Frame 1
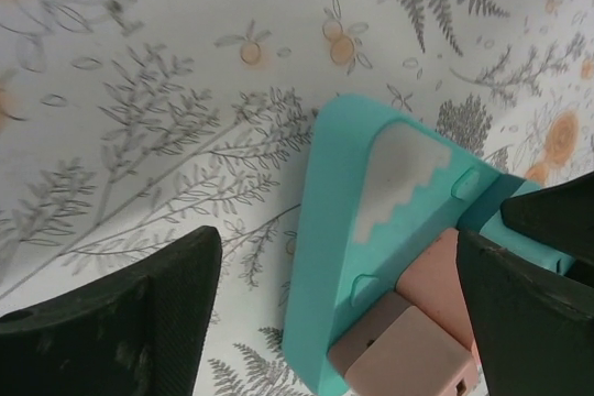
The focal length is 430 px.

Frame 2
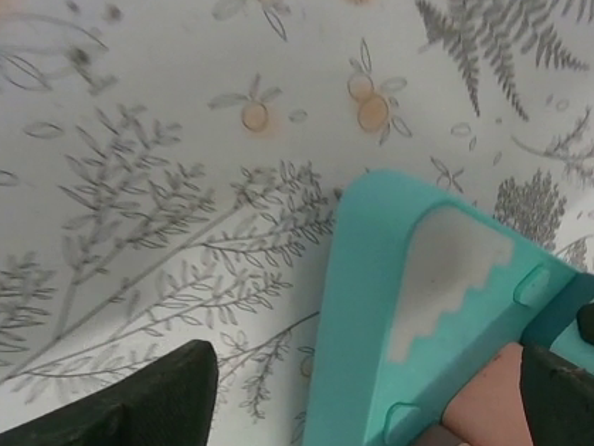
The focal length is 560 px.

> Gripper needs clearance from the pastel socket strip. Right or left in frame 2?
left
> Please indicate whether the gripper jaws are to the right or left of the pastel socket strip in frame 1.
left
